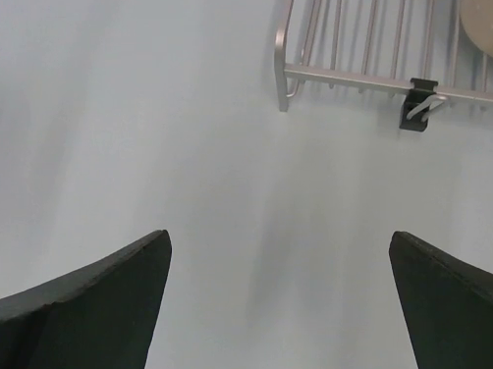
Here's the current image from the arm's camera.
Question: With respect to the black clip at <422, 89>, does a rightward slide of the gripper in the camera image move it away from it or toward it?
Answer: Toward it

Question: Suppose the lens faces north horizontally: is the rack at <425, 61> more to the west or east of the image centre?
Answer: East

